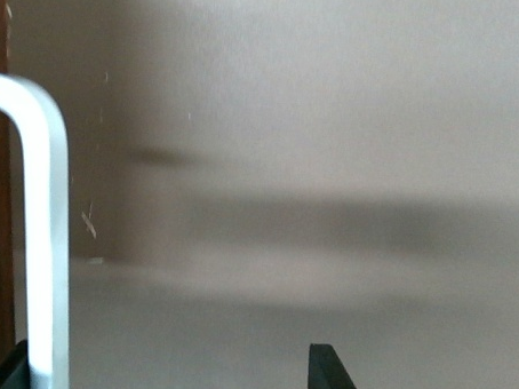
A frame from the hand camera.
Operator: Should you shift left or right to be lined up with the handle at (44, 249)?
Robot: Left.
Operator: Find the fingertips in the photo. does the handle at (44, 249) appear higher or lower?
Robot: Higher.
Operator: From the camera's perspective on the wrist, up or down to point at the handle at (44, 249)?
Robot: Up.
